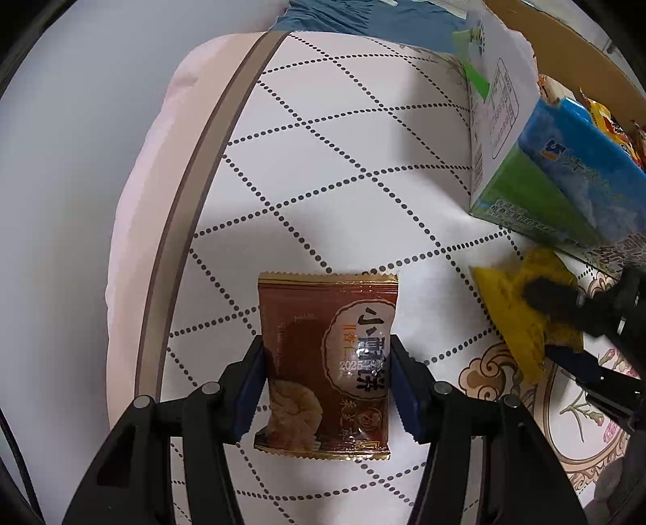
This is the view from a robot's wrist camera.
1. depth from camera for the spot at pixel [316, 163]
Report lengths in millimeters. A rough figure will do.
138 millimeters
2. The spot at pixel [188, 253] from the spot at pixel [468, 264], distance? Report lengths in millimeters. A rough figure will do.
168 millimeters
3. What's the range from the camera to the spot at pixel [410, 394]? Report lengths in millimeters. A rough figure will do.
72 millimeters
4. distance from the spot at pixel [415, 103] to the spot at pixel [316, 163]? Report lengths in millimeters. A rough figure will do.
91 millimeters
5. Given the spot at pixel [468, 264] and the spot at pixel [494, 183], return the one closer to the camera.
the spot at pixel [494, 183]
